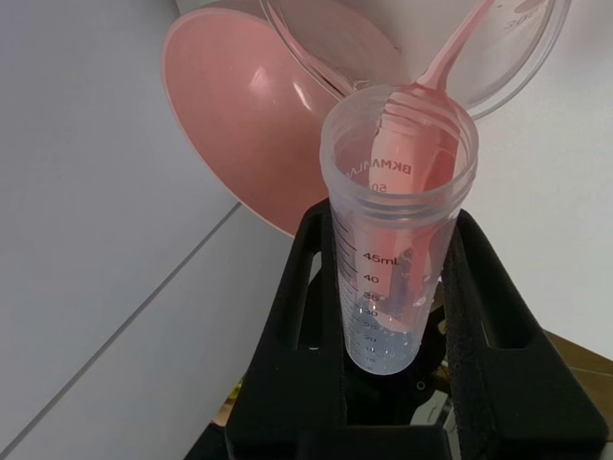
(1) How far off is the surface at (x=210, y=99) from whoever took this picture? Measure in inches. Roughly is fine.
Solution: Approximately 11 in.
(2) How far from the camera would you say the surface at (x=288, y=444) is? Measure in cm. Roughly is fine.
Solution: It's 6 cm away.
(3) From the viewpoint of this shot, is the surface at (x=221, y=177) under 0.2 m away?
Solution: nope
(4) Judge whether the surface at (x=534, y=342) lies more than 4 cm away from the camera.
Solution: yep
